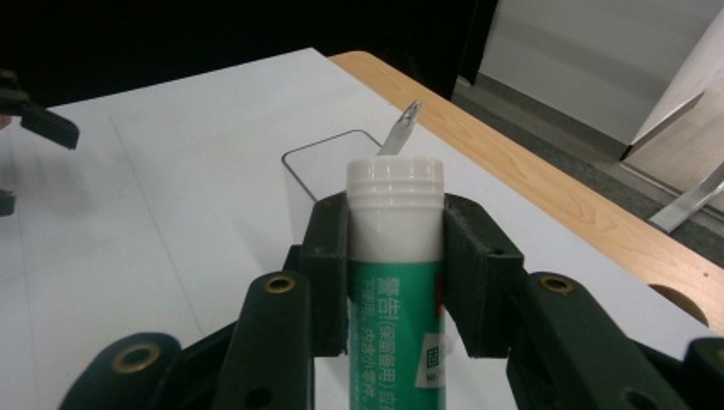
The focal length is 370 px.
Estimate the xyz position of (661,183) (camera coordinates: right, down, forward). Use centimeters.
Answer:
(114.4, -7.8, 140.2)

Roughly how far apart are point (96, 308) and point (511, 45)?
1.835 meters

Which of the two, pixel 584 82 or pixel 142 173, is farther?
pixel 584 82

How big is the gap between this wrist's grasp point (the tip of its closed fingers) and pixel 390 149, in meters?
0.108

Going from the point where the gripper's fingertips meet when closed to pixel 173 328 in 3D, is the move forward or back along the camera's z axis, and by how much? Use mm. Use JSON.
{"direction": "forward", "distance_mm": 139}

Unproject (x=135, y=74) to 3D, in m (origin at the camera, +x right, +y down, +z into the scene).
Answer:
(-0.513, -0.295, 0.837)

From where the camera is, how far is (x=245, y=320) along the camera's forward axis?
6.1cm

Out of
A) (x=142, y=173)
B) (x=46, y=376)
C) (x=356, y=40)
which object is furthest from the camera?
(x=356, y=40)

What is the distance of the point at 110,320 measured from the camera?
25.3 cm

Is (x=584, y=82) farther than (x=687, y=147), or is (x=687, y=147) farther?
(x=687, y=147)

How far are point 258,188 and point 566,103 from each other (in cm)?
161.7

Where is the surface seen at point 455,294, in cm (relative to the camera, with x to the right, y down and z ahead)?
(2.2, 2.1, 8.7)

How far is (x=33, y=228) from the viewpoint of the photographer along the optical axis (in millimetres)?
305

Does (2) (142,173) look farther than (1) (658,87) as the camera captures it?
No

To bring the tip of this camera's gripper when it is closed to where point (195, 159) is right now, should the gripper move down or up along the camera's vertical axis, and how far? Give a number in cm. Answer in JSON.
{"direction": "up", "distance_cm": 5.2}

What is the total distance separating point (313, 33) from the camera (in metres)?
1.106

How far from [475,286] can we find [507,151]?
407mm

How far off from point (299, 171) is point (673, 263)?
34.4 cm

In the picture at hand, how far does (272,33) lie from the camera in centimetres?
101.0

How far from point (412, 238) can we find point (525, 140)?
1.666 meters

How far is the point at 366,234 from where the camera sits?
9.0cm

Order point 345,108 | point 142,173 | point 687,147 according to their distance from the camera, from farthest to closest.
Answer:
point 687,147
point 345,108
point 142,173

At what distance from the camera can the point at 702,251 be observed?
118.0cm

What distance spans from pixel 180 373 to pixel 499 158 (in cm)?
42.9

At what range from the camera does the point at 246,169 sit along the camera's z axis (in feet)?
1.213

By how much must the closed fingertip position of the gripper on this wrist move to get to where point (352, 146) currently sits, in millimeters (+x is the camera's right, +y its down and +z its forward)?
(-15, -46, 137)

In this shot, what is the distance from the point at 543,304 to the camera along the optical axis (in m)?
0.064
